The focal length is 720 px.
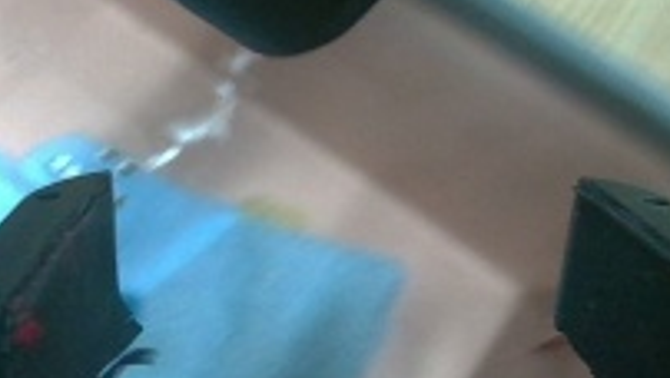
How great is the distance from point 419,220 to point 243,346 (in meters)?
0.073

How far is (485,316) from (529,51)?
3.46 inches

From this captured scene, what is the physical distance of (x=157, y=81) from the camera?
223 mm

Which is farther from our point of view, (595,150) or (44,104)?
(44,104)

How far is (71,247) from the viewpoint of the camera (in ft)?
0.261

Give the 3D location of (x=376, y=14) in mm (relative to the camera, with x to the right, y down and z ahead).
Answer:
(9, -39, 164)

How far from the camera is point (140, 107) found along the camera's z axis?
219mm

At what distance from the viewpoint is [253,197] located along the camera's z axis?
0.211 m

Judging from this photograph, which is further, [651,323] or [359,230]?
[359,230]

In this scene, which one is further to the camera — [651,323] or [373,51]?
[373,51]

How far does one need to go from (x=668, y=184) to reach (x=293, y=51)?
98mm

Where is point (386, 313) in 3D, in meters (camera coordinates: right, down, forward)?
(0.011, 0.028, 0.165)

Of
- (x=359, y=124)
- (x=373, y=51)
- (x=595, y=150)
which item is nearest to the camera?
(x=595, y=150)

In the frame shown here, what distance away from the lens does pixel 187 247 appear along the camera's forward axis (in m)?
0.177

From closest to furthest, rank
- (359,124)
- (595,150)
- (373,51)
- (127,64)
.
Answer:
1. (595,150)
2. (373,51)
3. (359,124)
4. (127,64)

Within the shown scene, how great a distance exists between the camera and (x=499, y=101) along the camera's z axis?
0.159 m

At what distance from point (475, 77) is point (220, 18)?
9.6 cm

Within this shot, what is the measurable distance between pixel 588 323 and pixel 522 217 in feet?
0.295

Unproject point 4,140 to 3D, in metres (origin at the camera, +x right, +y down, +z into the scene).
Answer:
(-0.100, -0.014, 0.210)

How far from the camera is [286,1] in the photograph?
7.1 centimetres

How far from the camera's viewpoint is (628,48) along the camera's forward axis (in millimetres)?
248

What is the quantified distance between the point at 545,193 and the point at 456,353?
5.4 cm

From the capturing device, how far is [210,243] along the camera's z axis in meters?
0.177
